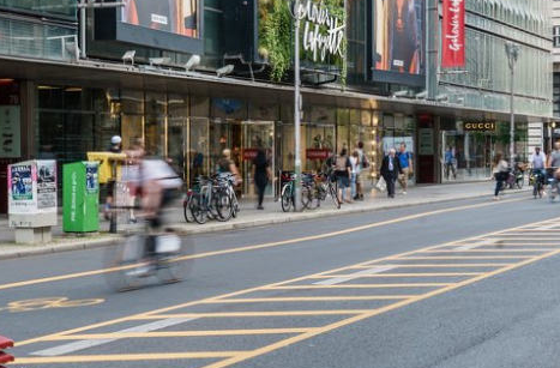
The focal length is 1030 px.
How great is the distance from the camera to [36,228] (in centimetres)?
1844

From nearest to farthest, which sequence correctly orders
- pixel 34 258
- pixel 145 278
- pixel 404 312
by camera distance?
pixel 404 312, pixel 145 278, pixel 34 258

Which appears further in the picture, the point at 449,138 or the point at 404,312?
the point at 449,138

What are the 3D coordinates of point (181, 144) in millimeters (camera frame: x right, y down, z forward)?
(-3120, -1256, 32816)

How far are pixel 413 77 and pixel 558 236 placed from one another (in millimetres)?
25584

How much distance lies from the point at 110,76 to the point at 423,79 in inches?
848

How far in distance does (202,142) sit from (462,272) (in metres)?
21.2

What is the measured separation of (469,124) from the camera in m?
56.9

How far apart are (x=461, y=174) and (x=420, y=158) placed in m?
4.90

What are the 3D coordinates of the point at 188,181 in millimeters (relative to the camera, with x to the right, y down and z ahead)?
(-2927, -77, 33227)

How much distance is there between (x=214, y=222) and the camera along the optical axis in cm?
2454

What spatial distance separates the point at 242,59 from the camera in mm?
32298

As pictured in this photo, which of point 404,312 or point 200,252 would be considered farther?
point 200,252

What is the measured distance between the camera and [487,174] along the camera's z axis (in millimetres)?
61494

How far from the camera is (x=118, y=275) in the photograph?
39.9 ft

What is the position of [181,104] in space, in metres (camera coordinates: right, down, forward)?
(-3.12, -2.51, 32.81)

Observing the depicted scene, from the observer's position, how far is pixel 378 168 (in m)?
47.2

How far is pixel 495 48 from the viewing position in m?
57.6

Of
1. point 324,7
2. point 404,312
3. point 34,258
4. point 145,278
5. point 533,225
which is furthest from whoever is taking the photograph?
point 324,7

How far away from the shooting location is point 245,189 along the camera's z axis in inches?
1440

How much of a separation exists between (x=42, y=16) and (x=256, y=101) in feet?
43.4

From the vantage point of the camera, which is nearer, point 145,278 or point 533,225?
point 145,278

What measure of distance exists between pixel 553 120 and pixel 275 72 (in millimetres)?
40783
